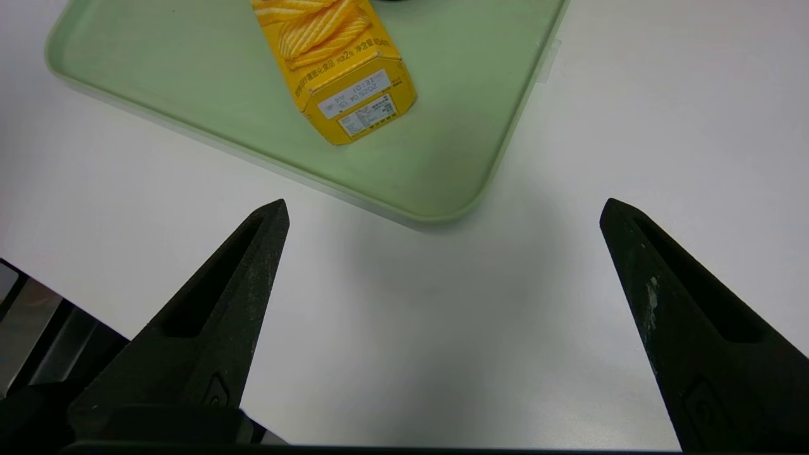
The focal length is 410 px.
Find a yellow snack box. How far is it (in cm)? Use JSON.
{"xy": [341, 65], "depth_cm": 20.5}
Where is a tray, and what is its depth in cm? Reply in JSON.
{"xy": [172, 54], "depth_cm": 31.2}
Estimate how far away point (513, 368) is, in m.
0.215
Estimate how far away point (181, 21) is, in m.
0.318
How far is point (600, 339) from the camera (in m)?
0.209
